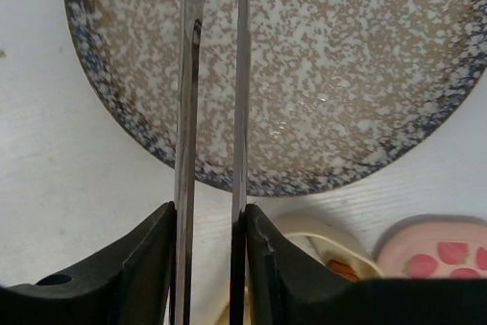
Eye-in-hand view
(1) Determine the axial distance between the fingertips and the tan tray located at (312, 228). Reply in plain English.
Solution: Looking down the gripper's axis, the fingertips are behind the tan tray located at (312, 228) by 0.048 m.
(2) What is the current distance between the fingertips and the plate located at (351, 51)? Reply in plain English.
Solution: The straight-line distance between the gripper tips and the plate located at (351, 51) is 0.161 m.
(3) Left or right of the claw is the tan tray located at (312, 228)? Reply in plain English.
Solution: To grasp the tan tray located at (312, 228), the jaws have to slide right.
